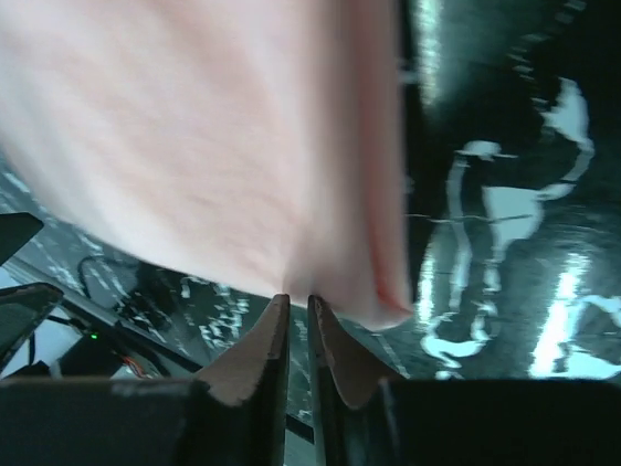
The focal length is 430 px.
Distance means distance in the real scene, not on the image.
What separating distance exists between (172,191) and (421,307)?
104 mm

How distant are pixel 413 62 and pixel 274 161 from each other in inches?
1.96

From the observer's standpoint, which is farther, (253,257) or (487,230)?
(253,257)

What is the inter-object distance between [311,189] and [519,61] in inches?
2.48

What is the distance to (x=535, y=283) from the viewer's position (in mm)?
124

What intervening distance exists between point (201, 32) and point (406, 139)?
0.205ft

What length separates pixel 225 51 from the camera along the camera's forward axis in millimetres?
117

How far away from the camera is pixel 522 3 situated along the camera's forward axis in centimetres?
8.3

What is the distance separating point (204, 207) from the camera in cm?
16.2

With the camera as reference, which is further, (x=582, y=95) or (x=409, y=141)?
(x=409, y=141)

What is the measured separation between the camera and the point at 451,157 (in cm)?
11.3

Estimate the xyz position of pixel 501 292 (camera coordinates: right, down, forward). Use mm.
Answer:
(59, 18, 134)

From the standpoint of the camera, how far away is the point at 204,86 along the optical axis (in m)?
0.129

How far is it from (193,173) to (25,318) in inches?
4.50

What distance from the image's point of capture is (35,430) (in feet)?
0.102

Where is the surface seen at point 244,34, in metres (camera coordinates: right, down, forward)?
(-0.017, -0.050, 0.110)

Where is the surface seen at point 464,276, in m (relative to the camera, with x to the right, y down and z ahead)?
(0.049, 0.014, 0.138)

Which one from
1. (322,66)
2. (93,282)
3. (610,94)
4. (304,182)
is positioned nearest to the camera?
(610,94)

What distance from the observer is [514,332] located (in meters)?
0.143

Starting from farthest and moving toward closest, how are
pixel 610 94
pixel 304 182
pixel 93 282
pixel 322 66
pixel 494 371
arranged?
pixel 93 282 → pixel 494 371 → pixel 304 182 → pixel 322 66 → pixel 610 94

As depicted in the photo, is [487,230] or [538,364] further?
[538,364]

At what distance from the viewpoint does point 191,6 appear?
0.115 meters

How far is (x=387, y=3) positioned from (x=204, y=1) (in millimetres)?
48
